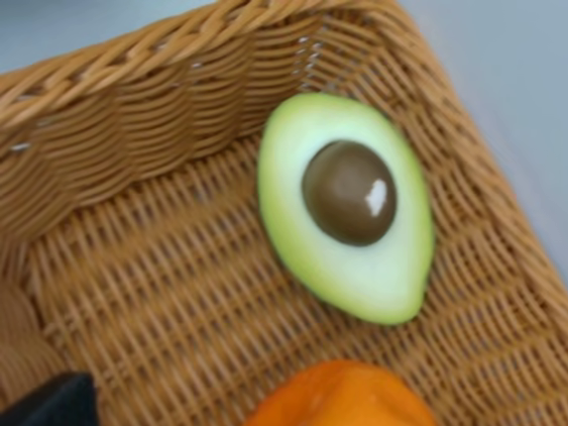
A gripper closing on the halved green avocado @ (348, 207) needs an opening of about 6 centimeters.
